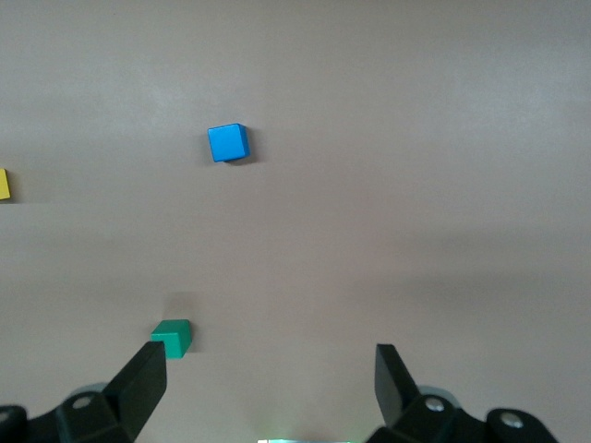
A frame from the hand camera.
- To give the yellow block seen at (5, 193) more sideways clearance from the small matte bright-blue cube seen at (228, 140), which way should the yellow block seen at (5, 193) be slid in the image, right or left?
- left
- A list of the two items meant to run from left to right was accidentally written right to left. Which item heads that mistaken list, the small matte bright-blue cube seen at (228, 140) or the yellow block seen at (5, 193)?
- the small matte bright-blue cube
